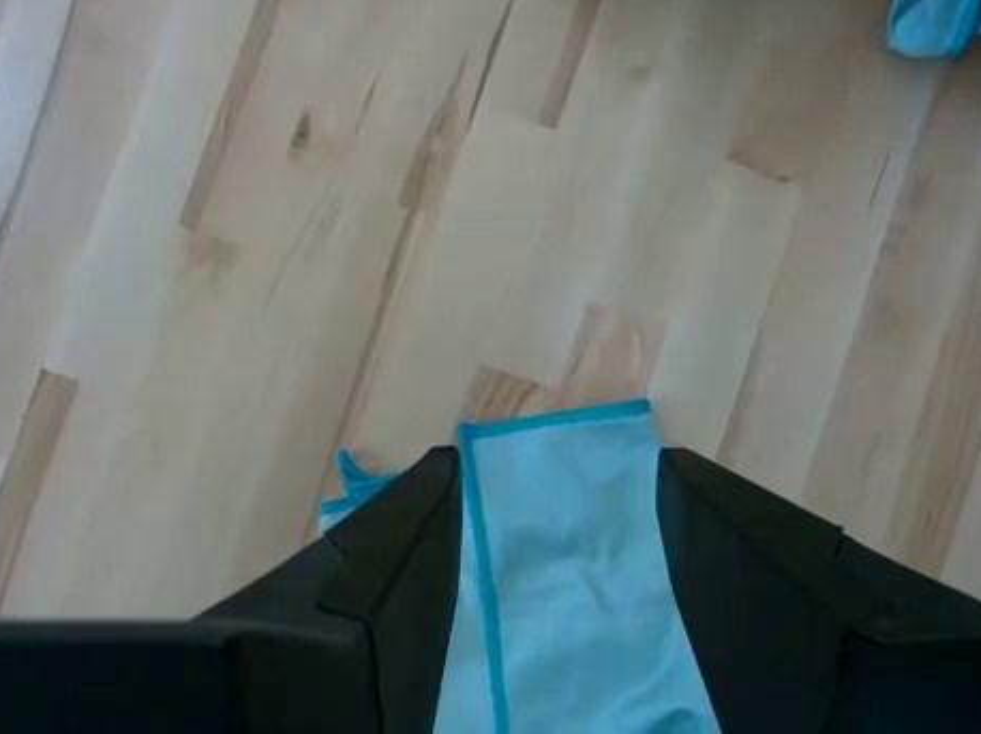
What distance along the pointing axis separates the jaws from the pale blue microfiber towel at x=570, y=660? ~16.6 cm.
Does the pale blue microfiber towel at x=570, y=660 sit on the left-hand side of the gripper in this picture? No.
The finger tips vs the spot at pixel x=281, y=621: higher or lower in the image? Higher.
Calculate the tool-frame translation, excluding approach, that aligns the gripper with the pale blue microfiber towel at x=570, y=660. Right 2.4 cm and down 19.6 cm.
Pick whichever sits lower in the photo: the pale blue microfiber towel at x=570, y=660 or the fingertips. The pale blue microfiber towel at x=570, y=660.
